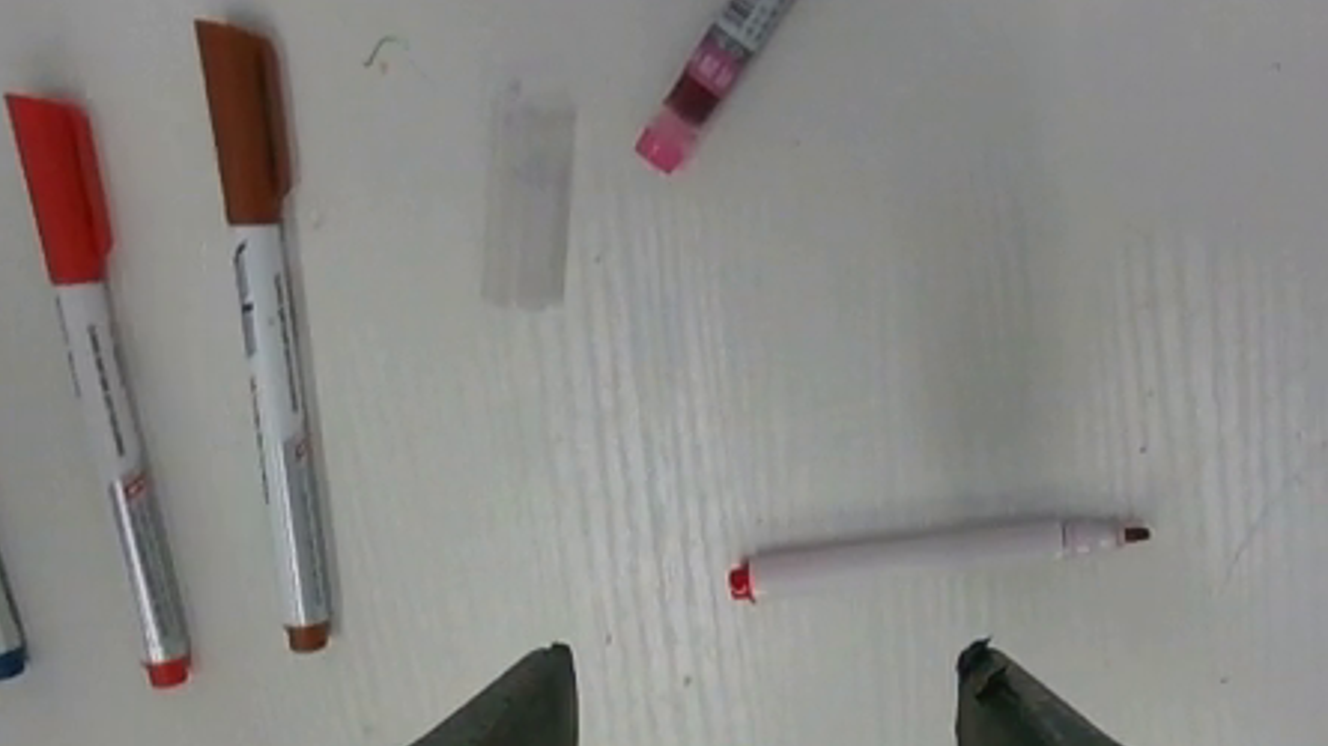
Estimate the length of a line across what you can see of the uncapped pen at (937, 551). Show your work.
True size ≈ 8.6 cm
Edges: (728, 581), (1133, 525)
Size in the image = sqrt((1133 - 728)^2 + (581 - 525)^2) = 409 px
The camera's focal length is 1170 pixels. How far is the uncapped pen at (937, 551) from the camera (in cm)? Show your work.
Distance from the camera = focal length * true size / size in the image = 1170 * 8.6 / 409 = 24.6 cm
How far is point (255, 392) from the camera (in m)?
0.260
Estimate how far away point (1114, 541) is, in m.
0.240
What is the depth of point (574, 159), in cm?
24.2
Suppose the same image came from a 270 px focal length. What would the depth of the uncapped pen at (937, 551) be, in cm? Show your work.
Distance from the camera = focal length * true size / size in the image = 270 * 8.6 / 409 = 5.7 cm
